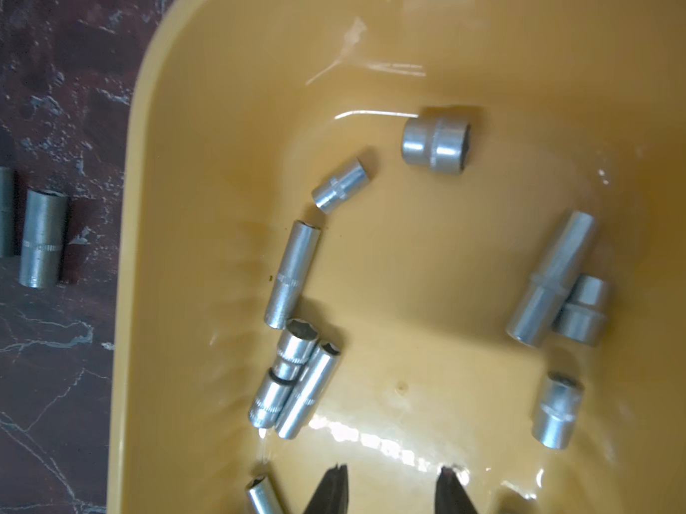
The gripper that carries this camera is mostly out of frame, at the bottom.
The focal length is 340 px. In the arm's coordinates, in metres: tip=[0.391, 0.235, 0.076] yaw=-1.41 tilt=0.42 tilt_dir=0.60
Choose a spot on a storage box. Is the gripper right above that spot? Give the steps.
Storage box: pixel (159, 311)
Where the gripper would land: (414, 405)
Offset right in the image ~ -0.080 m
Offset up in the image ~ 0.044 m
Image right, in the arm's axes = (cos(yaw), sin(yaw)) = (cos(-1.41), sin(-1.41)) = (0.160, -0.987)
Image up, in the arm's axes = (-sin(yaw), cos(yaw)) = (0.987, 0.160)
Move = offset right * image right + offset up * image up = -0.080 * (0.160, -0.987) + 0.044 * (0.987, 0.160) = (0.031, 0.086) m
New position = tip + move = (0.391, 0.235) + (0.031, 0.086) = (0.422, 0.321) m
Distance to move = sqrt(0.031**2 + 0.086**2) = 0.091 m
Lined up (within 0.02 m)? 0.091 >= 0.02, so no
